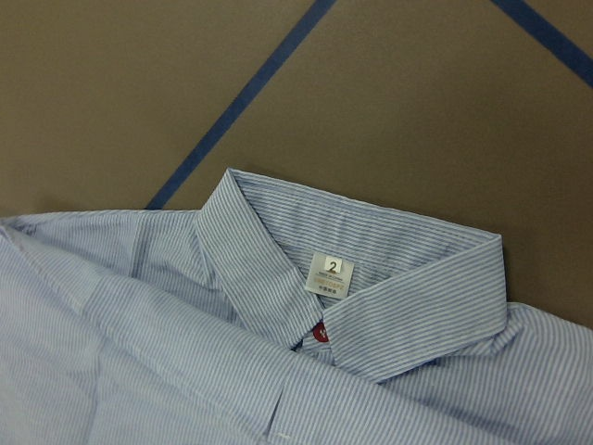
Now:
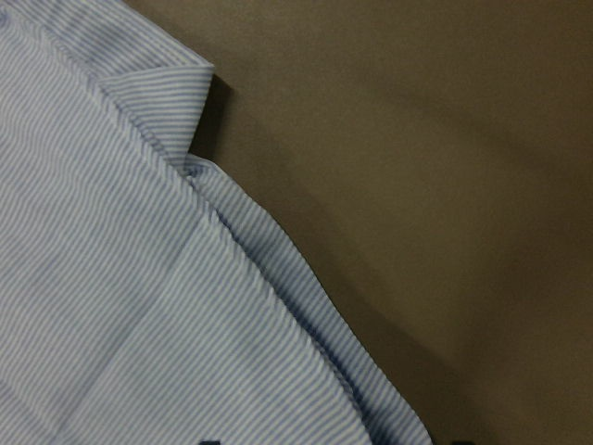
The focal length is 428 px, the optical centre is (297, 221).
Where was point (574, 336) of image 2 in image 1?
out of view
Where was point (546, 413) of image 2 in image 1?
out of view
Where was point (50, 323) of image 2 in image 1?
out of view
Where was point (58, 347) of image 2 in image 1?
out of view
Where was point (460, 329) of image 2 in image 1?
out of view
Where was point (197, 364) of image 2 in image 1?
out of view
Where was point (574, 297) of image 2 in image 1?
out of view
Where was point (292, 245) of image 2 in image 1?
out of view
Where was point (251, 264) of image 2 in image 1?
out of view
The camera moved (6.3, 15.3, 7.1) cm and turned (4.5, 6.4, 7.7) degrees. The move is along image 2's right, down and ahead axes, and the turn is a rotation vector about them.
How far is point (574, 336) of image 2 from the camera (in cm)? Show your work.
Same point in image 1: out of view, so can't triangulate
Depth by eye ~ 15.5 cm
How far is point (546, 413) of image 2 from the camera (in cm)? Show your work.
Same point in image 1: out of view, so can't triangulate
Depth by eye ~ 15.7 cm
